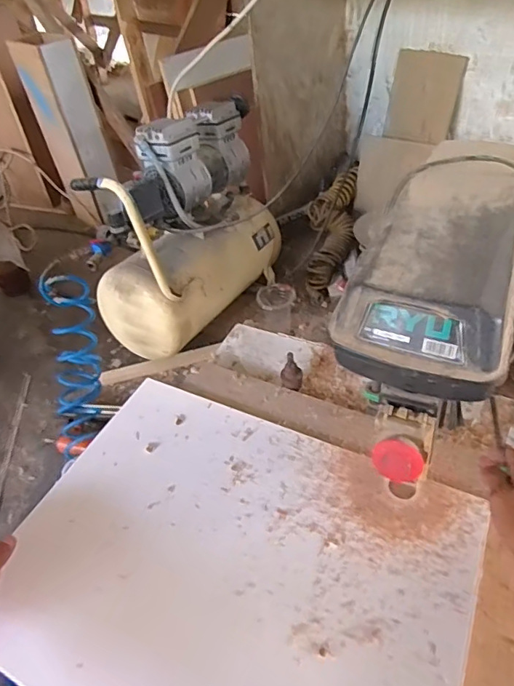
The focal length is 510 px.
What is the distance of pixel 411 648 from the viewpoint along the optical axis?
54.5 centimetres

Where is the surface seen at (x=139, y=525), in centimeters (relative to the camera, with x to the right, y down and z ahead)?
(-14.6, 22.2, 66.8)

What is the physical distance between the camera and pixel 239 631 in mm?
581

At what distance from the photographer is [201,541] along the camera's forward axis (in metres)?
0.648

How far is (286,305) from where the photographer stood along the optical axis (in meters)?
1.198

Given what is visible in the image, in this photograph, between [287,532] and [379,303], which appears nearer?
[379,303]

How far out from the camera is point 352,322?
1.406ft

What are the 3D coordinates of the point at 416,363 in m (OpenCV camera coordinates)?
(0.126, 0.014, 0.404)

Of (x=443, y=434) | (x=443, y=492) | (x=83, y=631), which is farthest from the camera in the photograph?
(x=443, y=434)

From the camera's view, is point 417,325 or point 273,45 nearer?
point 417,325

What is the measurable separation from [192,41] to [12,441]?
3.616 feet

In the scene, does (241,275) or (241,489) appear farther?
(241,275)

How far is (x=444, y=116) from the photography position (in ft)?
3.925

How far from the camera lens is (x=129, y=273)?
1040mm

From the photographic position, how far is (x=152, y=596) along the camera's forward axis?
0.611 meters

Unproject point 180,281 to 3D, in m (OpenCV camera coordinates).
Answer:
(-0.159, -0.132, 1.048)

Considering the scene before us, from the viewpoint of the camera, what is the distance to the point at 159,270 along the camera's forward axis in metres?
0.973

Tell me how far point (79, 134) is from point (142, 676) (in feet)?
4.418

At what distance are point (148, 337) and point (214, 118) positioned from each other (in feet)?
1.668

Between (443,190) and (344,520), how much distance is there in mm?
402

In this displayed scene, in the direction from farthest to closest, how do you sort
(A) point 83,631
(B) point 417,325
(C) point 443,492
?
(C) point 443,492, (A) point 83,631, (B) point 417,325

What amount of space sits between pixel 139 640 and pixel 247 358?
0.443m

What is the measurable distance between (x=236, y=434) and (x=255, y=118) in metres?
0.885
